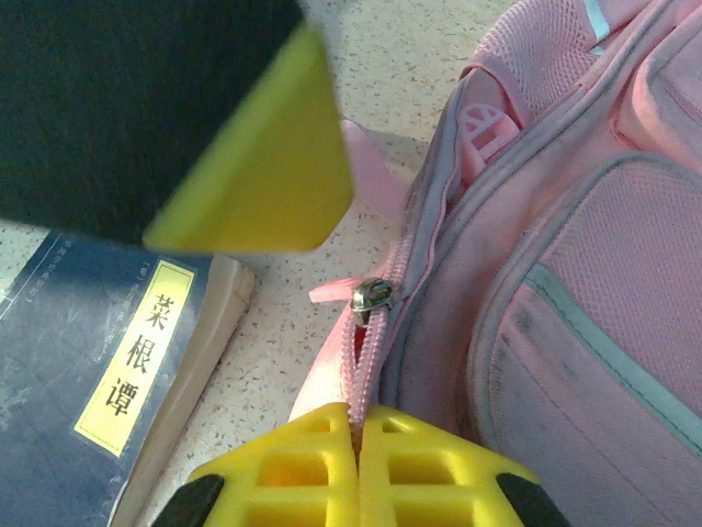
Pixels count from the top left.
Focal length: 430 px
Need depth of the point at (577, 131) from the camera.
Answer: That's 18.4 centimeters.
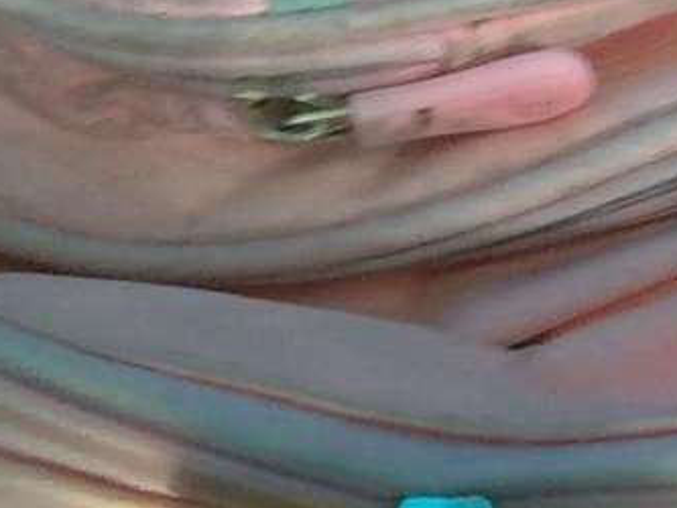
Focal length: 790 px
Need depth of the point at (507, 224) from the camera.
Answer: That's 9.6 centimeters.
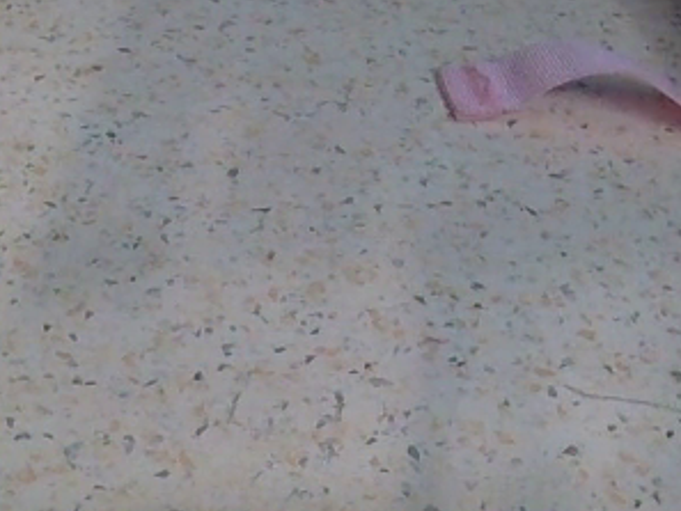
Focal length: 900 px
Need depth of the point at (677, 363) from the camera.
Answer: That's 22.7 centimeters.
